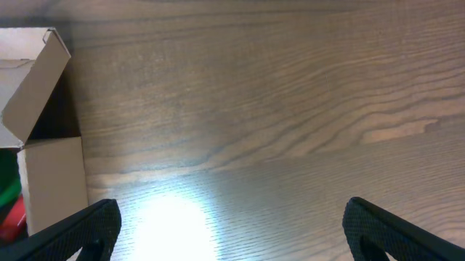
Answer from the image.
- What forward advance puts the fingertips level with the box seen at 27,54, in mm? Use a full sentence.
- The forward offset of the box seen at 27,54 from the gripper's fingertips along the approach axis is 235 mm.
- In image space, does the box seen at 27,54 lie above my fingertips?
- Yes.
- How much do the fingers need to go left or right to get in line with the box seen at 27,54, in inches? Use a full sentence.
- Measured sideways from the fingers, the position of the box seen at 27,54 is 10.2 in to the left.
